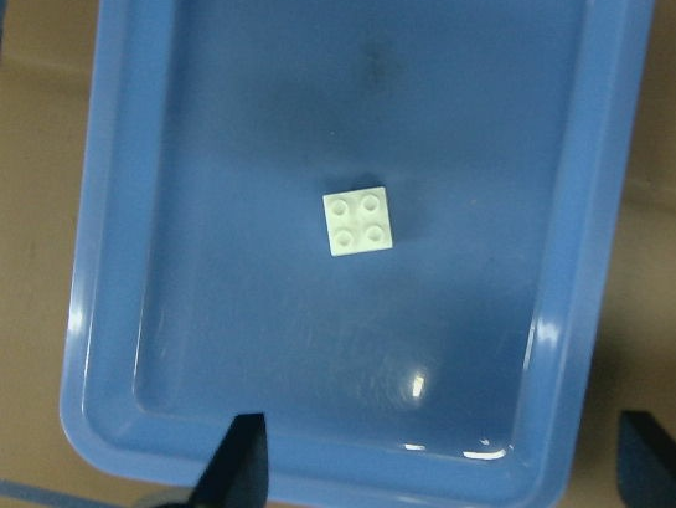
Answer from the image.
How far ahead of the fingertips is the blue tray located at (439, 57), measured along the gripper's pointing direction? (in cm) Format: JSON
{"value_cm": 18}

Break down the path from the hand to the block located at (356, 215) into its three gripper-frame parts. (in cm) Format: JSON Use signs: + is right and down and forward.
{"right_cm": -4, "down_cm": -4, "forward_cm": 15}

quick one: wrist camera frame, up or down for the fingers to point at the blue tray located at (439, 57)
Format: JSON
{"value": "up"}

